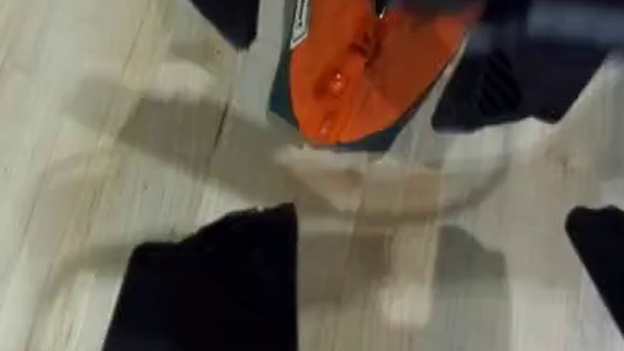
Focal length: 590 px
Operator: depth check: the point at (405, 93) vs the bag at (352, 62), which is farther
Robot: The point at (405, 93)
